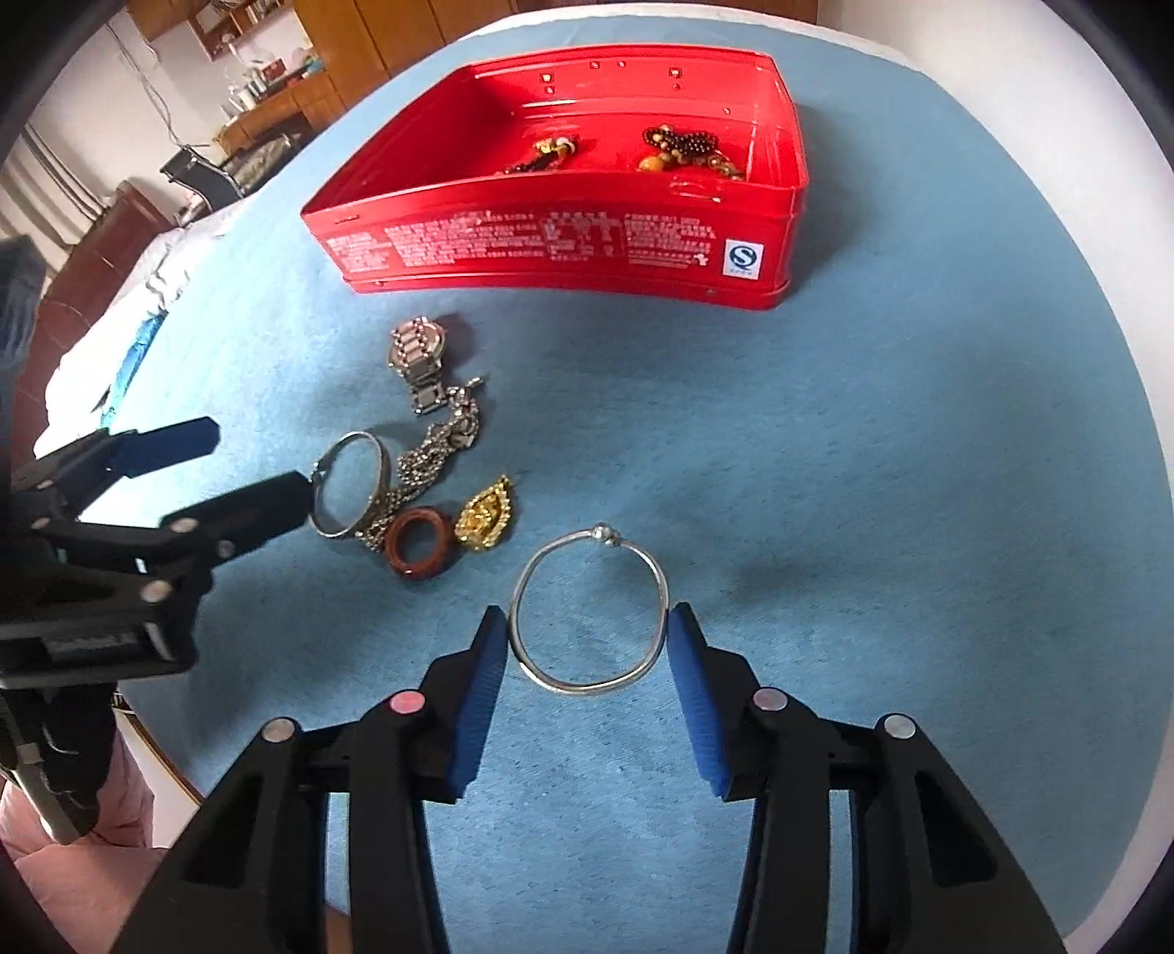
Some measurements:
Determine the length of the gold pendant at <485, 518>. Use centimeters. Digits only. 3.0
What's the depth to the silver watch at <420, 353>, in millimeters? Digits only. 182
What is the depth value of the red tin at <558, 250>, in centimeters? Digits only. 17.4
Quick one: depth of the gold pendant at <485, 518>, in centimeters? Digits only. 16.0
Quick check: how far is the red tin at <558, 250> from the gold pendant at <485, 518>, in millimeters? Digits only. 118
